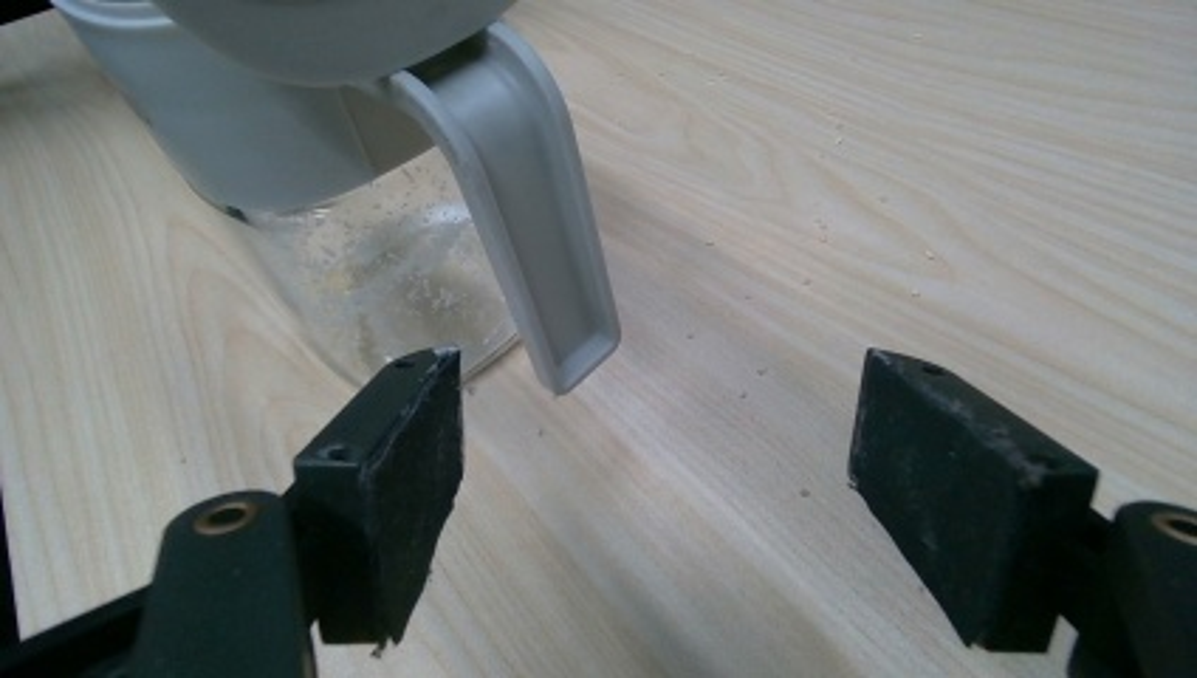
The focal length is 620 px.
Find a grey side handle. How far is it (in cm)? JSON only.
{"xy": [484, 103], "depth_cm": 10.0}
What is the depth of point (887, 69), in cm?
25.2
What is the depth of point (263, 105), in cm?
10.2
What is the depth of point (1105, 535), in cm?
6.4
